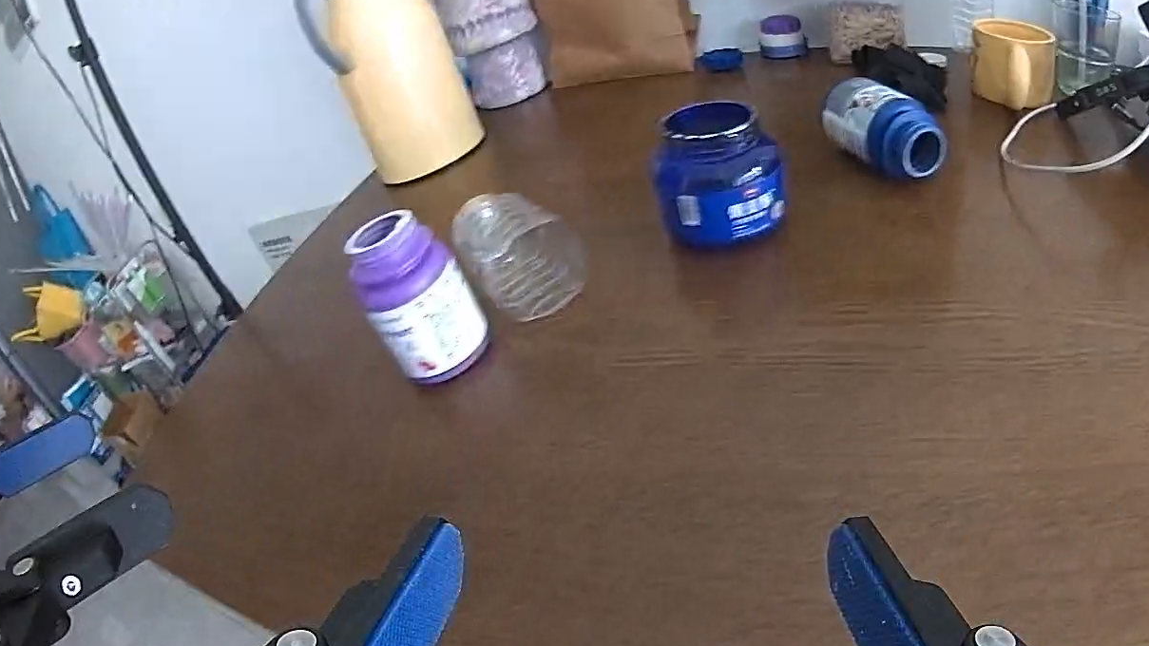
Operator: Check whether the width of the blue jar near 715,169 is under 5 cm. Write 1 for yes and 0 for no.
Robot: 0
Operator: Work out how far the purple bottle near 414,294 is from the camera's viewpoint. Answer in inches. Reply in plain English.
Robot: The estimated depth of the purple bottle near 414,294 from the camera is 12.1 in.
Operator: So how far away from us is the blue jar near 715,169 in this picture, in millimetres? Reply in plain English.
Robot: The blue jar near 715,169 has a depth from the camera of 343 mm.
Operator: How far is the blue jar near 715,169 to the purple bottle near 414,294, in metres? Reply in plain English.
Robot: The purple bottle near 414,294 lies at a distance from the blue jar near 715,169 of about 0.192 m.
